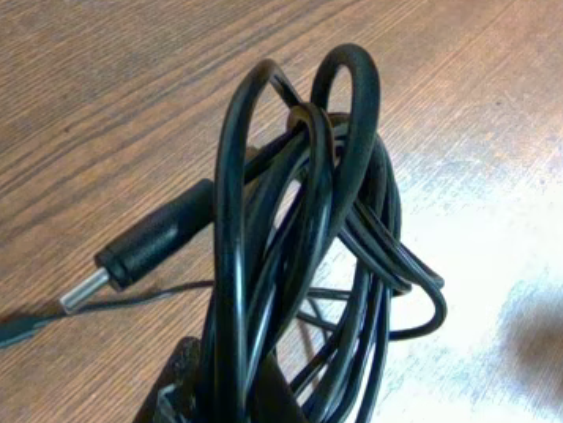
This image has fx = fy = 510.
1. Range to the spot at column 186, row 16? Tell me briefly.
About 281 mm from the camera.
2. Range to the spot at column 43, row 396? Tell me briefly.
About 210 mm from the camera.
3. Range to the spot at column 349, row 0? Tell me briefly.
About 343 mm from the camera.
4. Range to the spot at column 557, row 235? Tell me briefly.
About 395 mm from the camera.
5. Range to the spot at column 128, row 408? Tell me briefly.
About 226 mm from the camera.
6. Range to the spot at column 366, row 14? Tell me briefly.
About 348 mm from the camera.
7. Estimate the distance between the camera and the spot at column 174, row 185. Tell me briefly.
Maybe 258 mm.
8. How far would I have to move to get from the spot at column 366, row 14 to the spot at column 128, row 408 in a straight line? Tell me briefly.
282 mm or so.
